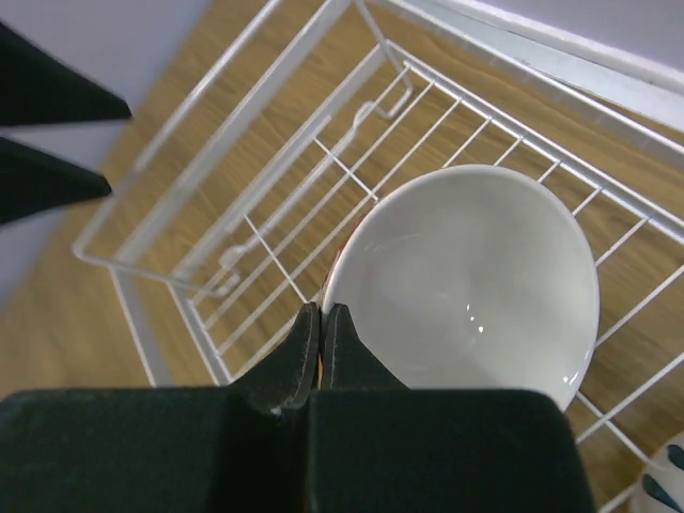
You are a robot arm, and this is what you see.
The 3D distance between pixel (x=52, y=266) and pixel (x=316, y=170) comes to 18in.
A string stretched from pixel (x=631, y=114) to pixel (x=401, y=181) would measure 6in.
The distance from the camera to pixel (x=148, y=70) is 24in.
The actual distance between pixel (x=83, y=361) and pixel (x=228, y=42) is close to 17in.
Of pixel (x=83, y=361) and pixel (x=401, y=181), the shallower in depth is pixel (x=401, y=181).
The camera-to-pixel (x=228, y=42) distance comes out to 20in.
